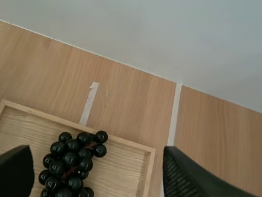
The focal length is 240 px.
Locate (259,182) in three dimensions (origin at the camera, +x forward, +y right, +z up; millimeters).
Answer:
(462, 248, -163)

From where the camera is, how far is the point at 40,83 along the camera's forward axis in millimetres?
409

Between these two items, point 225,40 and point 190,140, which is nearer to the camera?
point 225,40

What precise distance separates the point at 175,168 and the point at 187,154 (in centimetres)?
36.1

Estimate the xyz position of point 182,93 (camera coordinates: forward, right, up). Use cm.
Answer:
(48.7, 10.7, 1.0)

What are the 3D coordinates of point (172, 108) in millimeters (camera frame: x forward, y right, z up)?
(468, 82, -19)

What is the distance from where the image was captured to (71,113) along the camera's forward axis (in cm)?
40.7

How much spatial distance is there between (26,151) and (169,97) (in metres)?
0.385

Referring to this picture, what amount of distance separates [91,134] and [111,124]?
0.054 metres

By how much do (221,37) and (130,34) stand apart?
0.465 feet

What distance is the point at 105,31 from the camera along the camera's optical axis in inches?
15.54

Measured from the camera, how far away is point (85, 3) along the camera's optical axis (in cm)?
34.6

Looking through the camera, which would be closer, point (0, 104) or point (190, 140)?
point (0, 104)

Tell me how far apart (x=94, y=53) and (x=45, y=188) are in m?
0.257

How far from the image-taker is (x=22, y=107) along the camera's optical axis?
1.189 ft

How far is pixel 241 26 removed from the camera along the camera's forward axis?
32.3 centimetres

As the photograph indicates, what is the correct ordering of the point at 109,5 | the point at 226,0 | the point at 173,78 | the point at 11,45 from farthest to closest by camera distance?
1. the point at 173,78
2. the point at 11,45
3. the point at 109,5
4. the point at 226,0

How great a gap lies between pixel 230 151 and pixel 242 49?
0.211 m

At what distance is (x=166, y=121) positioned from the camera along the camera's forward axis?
0.453 meters

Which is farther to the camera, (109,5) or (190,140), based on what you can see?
(190,140)

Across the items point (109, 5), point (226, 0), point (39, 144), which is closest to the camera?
point (226, 0)

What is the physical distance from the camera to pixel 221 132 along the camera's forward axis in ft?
1.573

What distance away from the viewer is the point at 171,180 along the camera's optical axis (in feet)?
0.336
